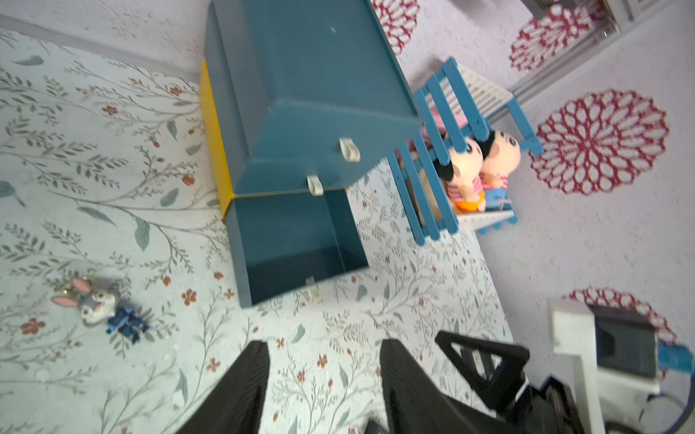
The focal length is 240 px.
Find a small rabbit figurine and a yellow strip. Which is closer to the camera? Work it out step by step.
Small rabbit figurine: at (97, 306), depth ≈ 22.9 cm
Yellow strip: at (220, 170), depth ≈ 31.8 cm
Comparison: 22.9 < 31.8
Answer: small rabbit figurine
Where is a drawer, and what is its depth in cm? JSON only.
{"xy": [295, 243], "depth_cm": 38.2}
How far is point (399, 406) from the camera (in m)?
0.077
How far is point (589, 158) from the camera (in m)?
0.549
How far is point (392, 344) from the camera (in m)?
0.087
